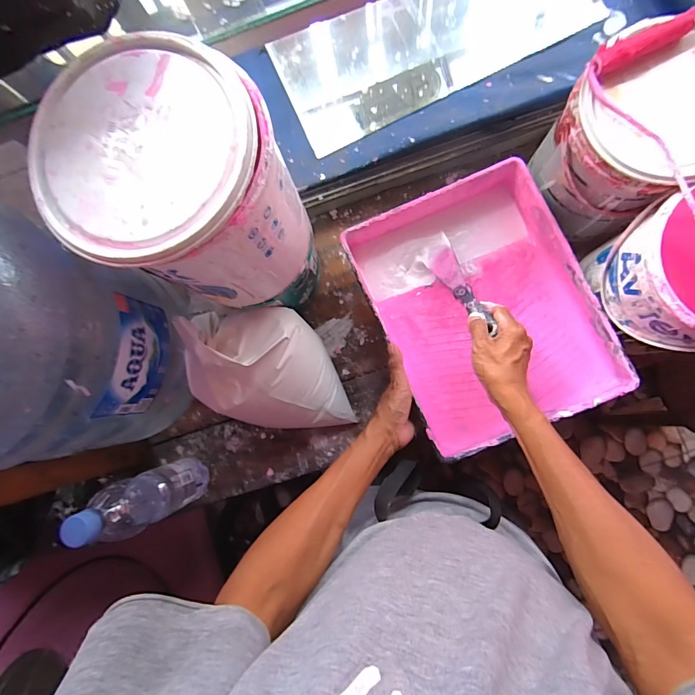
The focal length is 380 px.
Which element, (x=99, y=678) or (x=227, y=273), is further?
(x=227, y=273)

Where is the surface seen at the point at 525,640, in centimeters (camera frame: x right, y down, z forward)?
(11.8, 19.5, 25.3)

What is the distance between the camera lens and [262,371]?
49.6 centimetres

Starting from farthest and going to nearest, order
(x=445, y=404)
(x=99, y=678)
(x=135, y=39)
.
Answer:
(x=445, y=404), (x=135, y=39), (x=99, y=678)

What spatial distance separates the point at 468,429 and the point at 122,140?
0.491 m

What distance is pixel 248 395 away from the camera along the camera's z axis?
0.511m

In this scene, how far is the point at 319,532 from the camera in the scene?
377 mm

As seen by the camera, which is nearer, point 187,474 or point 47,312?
point 47,312

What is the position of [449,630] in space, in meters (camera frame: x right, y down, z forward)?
(0.066, 0.183, 0.247)

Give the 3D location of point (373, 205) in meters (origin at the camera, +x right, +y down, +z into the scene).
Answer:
(0.044, -0.239, 0.640)

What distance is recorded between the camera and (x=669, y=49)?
40.4 cm

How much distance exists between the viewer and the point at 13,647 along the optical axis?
49.1 cm

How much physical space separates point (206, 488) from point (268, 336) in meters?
0.298

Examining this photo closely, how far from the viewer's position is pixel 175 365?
52.2 centimetres

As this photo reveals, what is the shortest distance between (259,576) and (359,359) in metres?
0.349

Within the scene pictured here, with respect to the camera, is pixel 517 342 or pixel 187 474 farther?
pixel 187 474

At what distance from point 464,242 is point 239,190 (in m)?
0.421

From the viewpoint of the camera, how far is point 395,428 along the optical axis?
0.471 meters

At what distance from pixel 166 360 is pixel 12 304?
0.678ft

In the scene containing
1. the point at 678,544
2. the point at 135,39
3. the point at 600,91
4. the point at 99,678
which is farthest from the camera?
the point at 678,544

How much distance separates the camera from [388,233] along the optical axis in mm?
577

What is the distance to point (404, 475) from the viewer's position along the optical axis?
1.494ft

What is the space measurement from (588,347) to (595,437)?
34.94 inches
